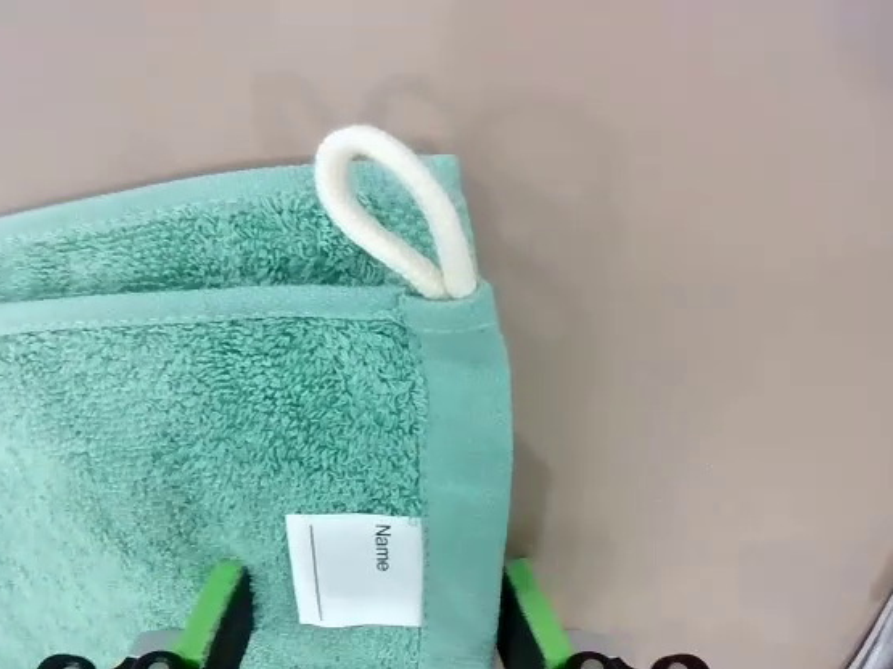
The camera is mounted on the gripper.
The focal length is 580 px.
**For my lab report, what is the width of the white label at x=358, y=563 (m)? Roughly is fine. Digits only.**
0.03

**What distance separates the white label at x=358, y=563 from the camera (m)? Roughly is fine. Digits only.**
0.13

**Please tell me the depth of the mint green towel as seen from the camera. (in m) Roughly is fine. Digits only.**
0.12

